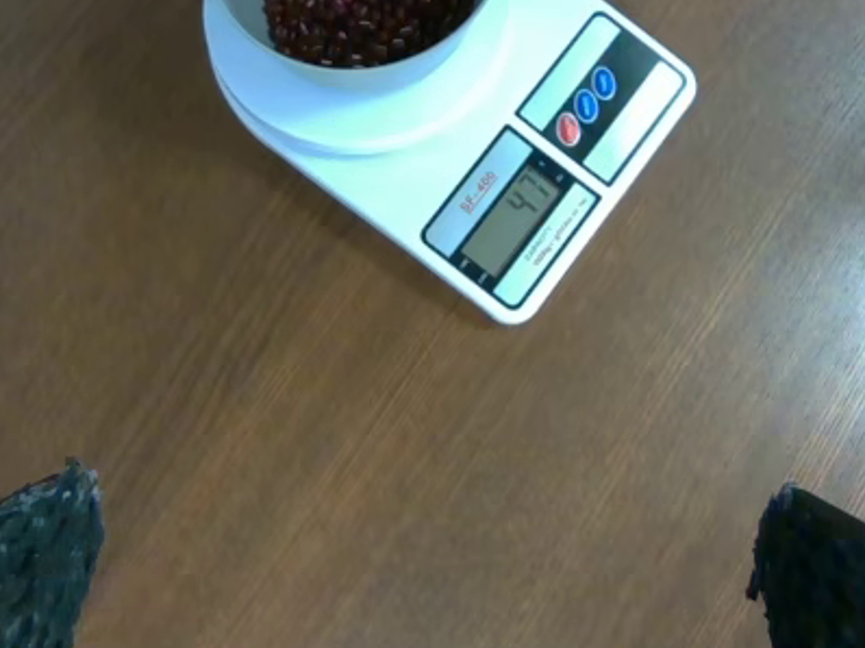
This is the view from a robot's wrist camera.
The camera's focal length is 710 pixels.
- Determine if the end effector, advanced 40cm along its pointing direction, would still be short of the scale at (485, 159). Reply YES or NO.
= NO
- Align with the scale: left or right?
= right
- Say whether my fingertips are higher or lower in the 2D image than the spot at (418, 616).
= higher
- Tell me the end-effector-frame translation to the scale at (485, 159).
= right: 2.1cm / down: 2.5cm / forward: 24.4cm
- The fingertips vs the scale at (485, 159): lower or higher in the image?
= lower
